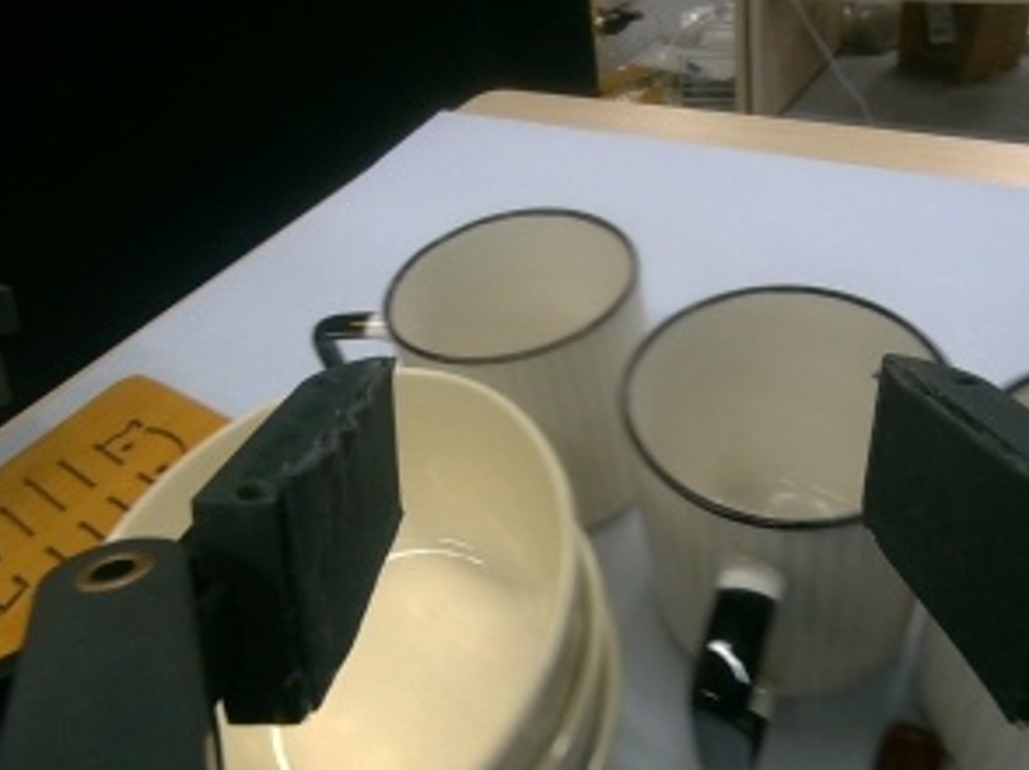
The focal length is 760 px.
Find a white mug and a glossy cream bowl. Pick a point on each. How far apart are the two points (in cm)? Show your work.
White mug: at (750, 376), depth: about 24.9 cm
Glossy cream bowl: at (446, 698), depth: about 21.0 cm
Difference across the image: about 12.9 cm
Depth difference = 24.9 - 21.0 = 3.9 cm
Total distance = sqrt(difference across the image^2 + depth difference^2) = sqrt(12.9^2 + 3.9^2) = 13.5 cm
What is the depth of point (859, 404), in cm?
23.4
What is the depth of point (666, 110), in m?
0.600
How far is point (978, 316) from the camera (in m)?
0.340
